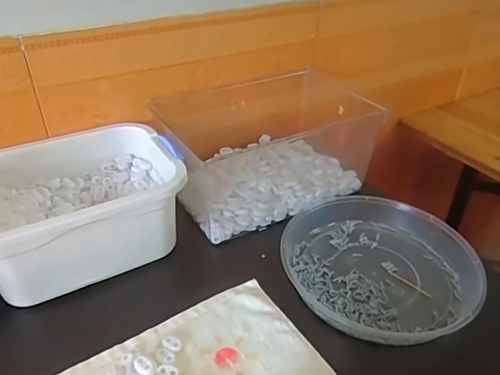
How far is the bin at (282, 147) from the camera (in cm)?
67.2
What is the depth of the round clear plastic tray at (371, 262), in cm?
53.3
